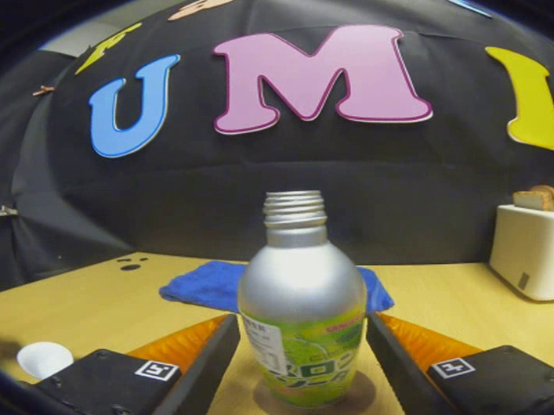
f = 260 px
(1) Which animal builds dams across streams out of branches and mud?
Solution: Beavers build dams out of branches and mud.
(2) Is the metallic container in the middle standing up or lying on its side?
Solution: Standing upright
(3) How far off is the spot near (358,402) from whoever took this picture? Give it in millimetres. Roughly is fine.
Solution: about 131 mm
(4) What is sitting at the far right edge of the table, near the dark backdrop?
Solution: It is a white toaster with what looks like bread sticking out of the top.
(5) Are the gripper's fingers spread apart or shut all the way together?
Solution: The gripper is open, with its fingers apart on either side of a bottle.
